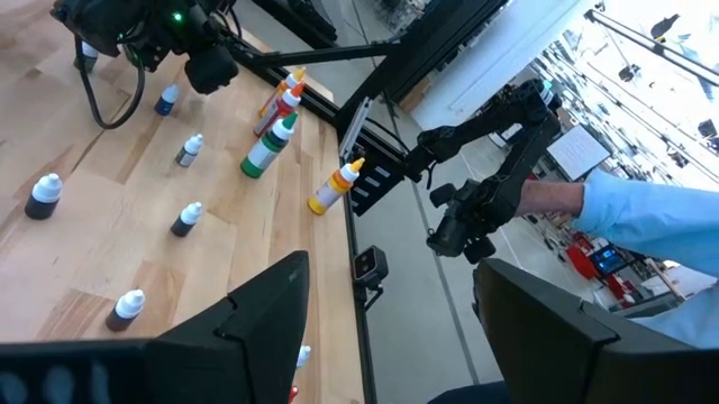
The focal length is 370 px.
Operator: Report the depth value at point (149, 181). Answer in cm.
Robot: roughly 39.7cm
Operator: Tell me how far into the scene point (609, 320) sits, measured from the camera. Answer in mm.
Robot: roughly 68mm
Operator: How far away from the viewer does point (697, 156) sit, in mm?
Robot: roughly 3688mm
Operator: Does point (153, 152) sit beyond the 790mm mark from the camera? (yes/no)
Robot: no
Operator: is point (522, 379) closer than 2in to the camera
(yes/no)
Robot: no
